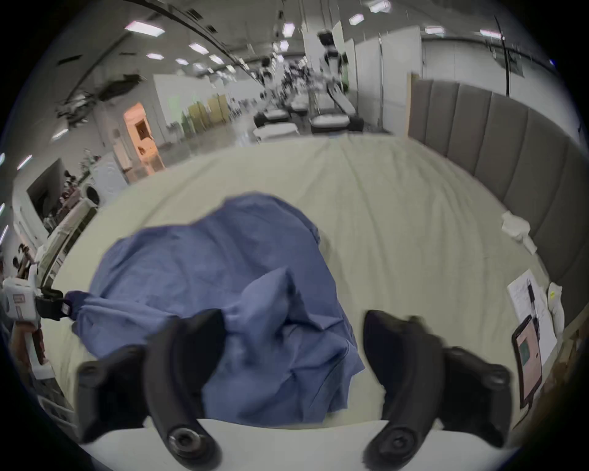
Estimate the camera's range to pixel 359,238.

272 millimeters.

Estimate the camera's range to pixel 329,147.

624 millimeters.

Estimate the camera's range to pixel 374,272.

225 millimeters.

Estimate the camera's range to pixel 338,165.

481 millimeters.

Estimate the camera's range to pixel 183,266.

246 millimeters.

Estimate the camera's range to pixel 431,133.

538 millimeters.

